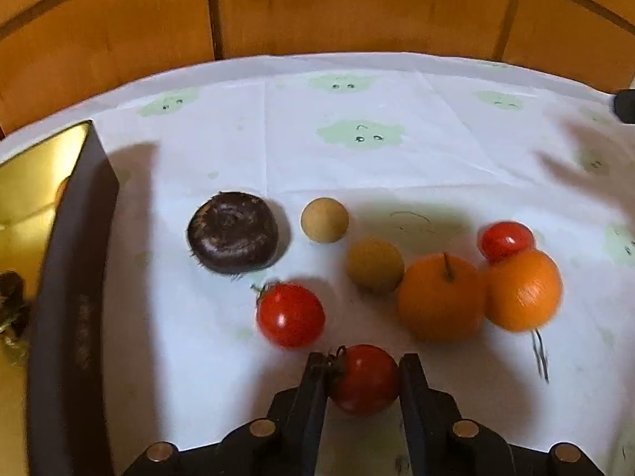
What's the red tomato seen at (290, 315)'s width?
That'd be about 2.9 cm.
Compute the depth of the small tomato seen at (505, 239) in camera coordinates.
Roughly 17.4 cm from the viewpoint.
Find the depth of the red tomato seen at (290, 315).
13.2 cm or so.
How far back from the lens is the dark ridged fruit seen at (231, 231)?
Roughly 15.1 cm from the viewpoint.
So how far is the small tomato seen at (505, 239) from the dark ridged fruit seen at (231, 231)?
Best guess: 14.1 cm.
